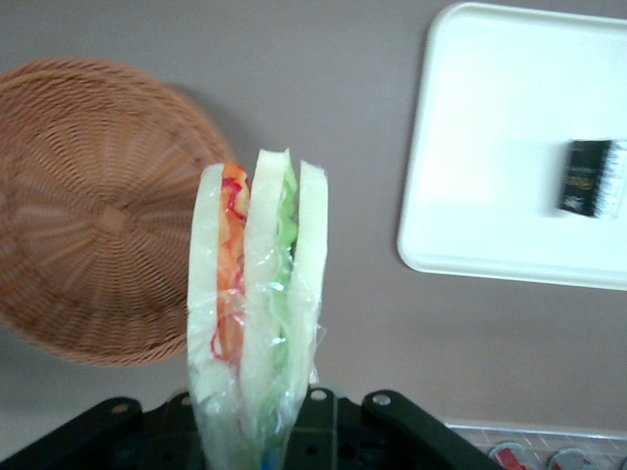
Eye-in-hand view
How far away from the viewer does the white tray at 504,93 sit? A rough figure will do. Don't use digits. thirty-eight centimetres
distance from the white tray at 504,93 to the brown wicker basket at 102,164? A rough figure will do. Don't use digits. forty-one centimetres
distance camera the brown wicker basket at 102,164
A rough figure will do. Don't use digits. thirty-eight centimetres
